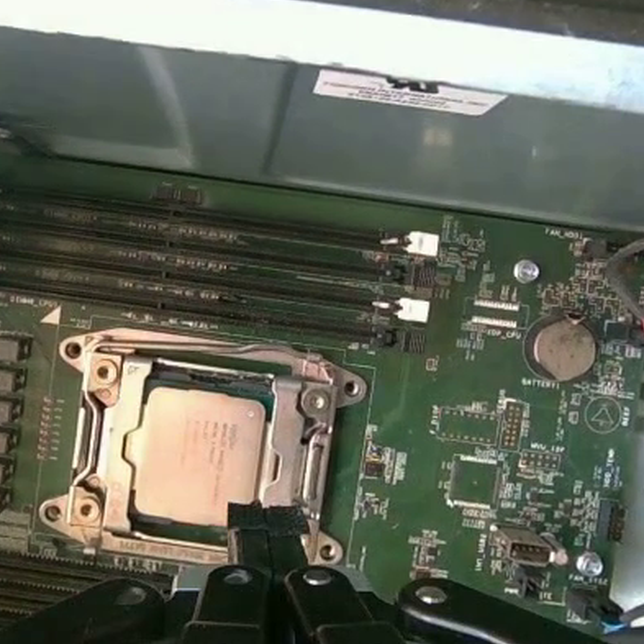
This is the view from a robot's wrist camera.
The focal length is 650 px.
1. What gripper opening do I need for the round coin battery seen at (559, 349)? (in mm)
24 millimetres.
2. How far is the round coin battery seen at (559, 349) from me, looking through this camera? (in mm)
214 millimetres.
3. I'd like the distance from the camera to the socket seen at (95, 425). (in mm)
218 millimetres.
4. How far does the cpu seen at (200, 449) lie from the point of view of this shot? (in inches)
8.5 inches.
